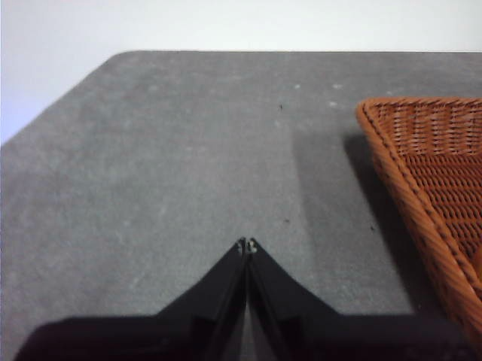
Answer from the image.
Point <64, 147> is 0.000 m above the work surface.
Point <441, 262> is 0.057 m above the work surface.
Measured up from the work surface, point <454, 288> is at 0.055 m.
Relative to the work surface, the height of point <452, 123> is 0.040 m.
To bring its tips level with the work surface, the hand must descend 0.110 m.
